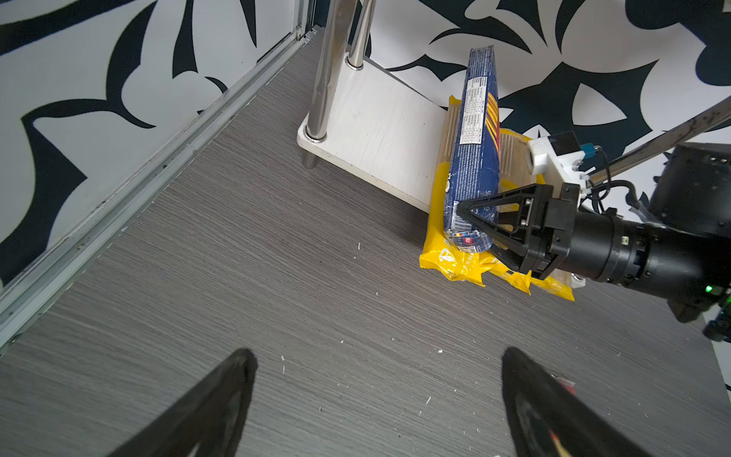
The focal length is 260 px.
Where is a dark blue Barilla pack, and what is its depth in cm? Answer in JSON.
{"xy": [473, 181], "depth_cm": 27.9}
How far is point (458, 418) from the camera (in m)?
0.323
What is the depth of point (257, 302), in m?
0.296
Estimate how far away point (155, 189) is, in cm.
32.5
